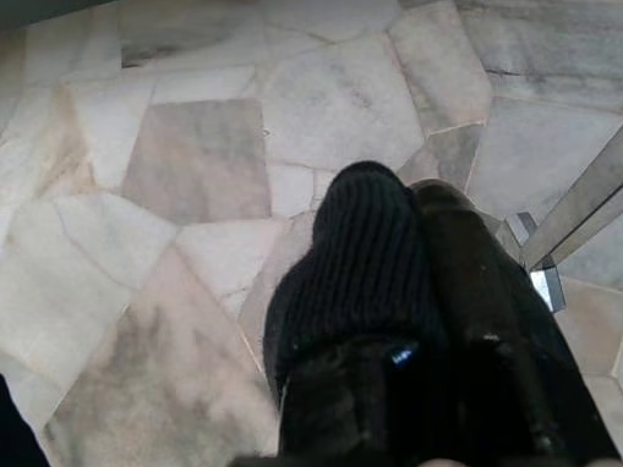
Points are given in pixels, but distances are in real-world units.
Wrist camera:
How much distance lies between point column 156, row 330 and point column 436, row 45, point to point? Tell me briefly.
About 69.2 centimetres.

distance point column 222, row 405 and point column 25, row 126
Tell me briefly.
I'd say 72.6 centimetres.

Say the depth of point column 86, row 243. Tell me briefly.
About 90.3 centimetres.

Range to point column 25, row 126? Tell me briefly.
104.8 centimetres.

